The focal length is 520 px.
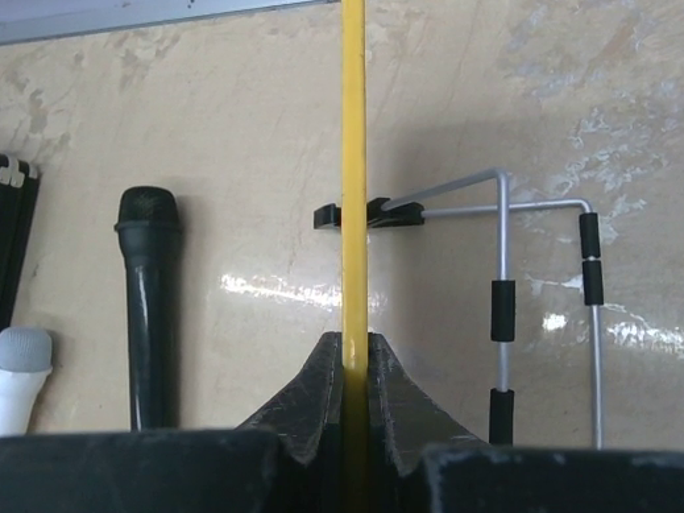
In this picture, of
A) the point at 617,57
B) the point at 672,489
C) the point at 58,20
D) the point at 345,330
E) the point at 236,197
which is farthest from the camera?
the point at 58,20

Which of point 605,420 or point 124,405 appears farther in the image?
point 124,405

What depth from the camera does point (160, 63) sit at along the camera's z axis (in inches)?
18.47

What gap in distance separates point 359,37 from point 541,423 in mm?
257

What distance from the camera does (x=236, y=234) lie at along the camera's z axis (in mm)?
409

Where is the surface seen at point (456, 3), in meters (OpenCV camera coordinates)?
(0.079, -0.174, 0.361)

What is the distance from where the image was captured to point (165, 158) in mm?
451

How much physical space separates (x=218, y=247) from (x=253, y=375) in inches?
4.14

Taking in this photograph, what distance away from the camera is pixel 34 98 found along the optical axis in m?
0.54

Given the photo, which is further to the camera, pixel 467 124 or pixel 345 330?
pixel 467 124

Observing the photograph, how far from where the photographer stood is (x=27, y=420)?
0.46 m

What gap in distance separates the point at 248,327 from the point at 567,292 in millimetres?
226

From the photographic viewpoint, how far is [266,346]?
38.4 cm

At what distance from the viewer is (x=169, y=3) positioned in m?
0.48

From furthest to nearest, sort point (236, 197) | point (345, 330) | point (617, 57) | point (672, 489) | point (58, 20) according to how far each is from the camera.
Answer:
1. point (58, 20)
2. point (236, 197)
3. point (617, 57)
4. point (345, 330)
5. point (672, 489)

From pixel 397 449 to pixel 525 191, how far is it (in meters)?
0.28

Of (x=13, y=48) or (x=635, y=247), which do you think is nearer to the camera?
(x=635, y=247)

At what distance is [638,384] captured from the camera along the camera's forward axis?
281mm

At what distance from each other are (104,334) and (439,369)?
0.30m

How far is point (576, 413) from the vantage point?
0.958 feet

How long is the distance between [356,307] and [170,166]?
0.37 m

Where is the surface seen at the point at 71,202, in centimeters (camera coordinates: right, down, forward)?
(-25.2, -5.0, 49.2)

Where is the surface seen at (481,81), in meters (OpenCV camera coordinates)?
(0.093, -0.116, 0.345)
